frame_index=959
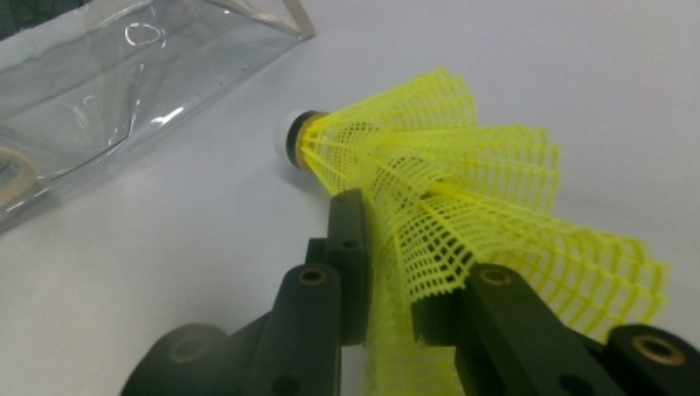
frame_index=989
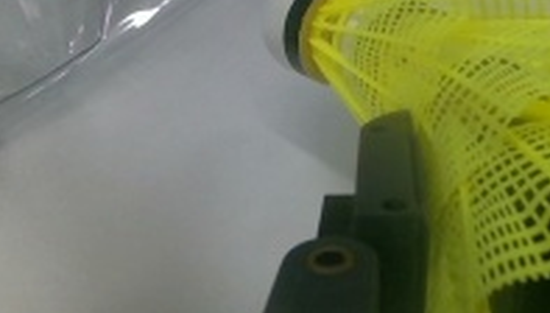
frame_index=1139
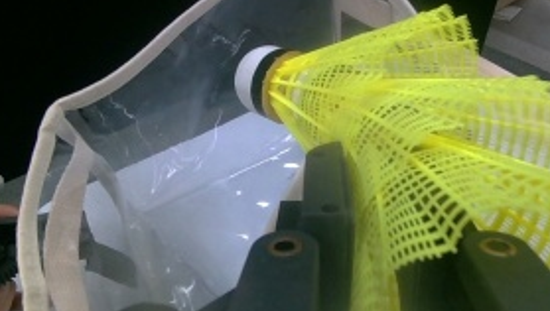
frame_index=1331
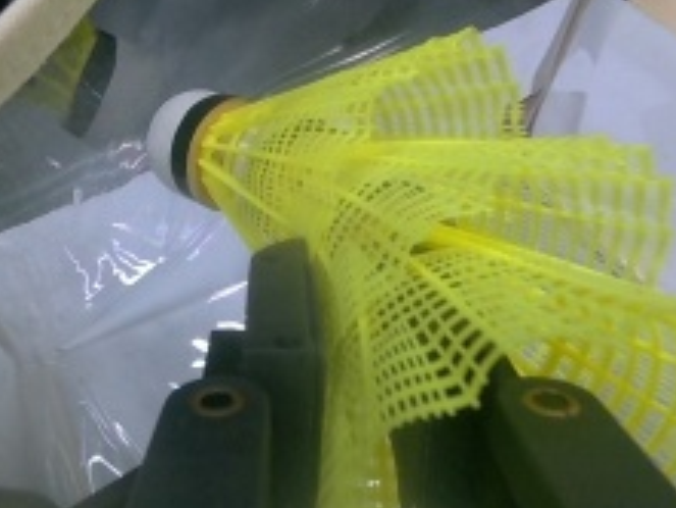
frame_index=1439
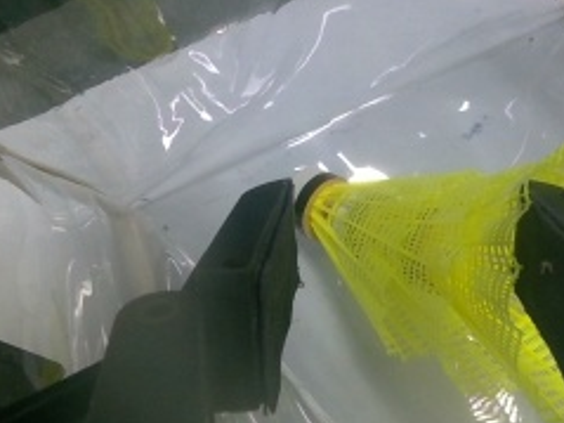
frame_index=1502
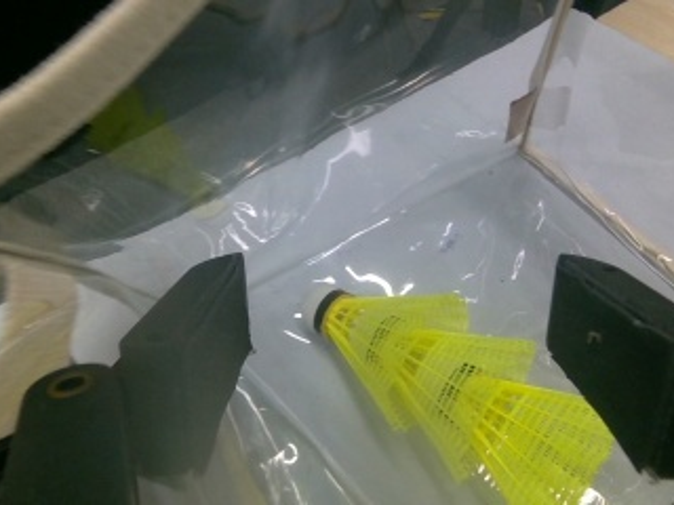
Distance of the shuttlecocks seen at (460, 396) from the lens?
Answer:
186 mm
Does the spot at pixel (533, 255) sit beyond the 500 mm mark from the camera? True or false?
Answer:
false
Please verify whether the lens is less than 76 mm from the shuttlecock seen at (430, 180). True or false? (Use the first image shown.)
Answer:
false
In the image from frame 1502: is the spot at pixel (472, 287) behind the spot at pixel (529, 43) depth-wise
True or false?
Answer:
false
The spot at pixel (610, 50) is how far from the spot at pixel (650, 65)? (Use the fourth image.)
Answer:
23 mm
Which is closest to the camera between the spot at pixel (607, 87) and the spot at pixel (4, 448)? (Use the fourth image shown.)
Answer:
the spot at pixel (4, 448)
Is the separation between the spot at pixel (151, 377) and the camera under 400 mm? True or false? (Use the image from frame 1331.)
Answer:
true
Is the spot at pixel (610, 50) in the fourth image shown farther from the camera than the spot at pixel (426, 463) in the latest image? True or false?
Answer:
true
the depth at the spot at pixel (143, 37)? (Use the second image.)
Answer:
235 mm
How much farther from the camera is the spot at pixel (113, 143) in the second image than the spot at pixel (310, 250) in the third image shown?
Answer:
135 mm
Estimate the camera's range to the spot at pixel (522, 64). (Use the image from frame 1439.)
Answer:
230 mm
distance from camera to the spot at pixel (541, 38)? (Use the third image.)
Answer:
1645 mm
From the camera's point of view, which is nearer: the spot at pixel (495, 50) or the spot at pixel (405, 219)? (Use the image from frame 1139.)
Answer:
the spot at pixel (405, 219)
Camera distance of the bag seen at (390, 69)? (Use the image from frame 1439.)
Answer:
245 mm
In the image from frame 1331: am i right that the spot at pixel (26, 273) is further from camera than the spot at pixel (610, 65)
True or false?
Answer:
false
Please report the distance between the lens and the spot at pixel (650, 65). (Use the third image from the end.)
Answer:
380 mm
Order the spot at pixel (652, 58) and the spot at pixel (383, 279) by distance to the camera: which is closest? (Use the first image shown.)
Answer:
the spot at pixel (383, 279)
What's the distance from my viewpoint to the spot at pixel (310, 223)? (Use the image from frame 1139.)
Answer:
78 mm
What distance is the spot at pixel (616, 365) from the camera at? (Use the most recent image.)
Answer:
76 mm
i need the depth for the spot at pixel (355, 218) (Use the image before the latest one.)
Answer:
176 mm
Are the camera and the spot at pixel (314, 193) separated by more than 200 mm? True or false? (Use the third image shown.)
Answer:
false
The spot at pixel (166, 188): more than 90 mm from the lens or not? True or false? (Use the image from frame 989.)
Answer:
true
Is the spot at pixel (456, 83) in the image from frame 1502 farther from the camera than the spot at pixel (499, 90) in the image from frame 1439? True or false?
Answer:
true
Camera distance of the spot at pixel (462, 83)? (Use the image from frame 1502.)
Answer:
338 mm
